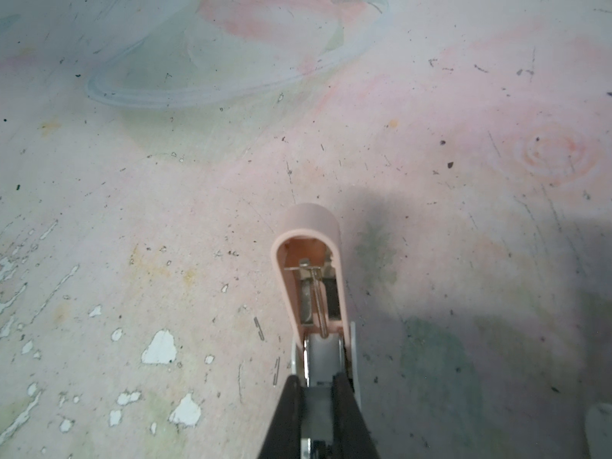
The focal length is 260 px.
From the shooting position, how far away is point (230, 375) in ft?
0.436

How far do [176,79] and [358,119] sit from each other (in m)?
0.164

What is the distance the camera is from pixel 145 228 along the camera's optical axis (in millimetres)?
178

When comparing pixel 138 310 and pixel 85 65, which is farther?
pixel 85 65

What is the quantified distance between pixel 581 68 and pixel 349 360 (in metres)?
0.214

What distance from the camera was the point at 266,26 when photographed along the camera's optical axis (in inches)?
9.11

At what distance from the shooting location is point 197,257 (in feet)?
0.531

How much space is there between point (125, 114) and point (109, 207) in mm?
84

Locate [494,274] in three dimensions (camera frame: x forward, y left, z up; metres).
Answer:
(0.124, -0.093, -0.021)

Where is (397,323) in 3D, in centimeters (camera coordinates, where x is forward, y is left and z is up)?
(12.6, -4.5, -4.4)

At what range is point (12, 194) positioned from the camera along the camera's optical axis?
0.219 meters

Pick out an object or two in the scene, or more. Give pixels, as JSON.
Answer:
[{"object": "small stapler", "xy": [308, 225]}]

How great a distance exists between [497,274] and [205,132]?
20.6cm

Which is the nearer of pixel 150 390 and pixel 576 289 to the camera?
pixel 576 289

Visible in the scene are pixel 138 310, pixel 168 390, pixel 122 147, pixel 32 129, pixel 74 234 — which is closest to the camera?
pixel 168 390

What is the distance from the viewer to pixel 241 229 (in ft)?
0.534

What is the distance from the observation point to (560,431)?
0.099 meters

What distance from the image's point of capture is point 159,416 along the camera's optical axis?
0.133 metres
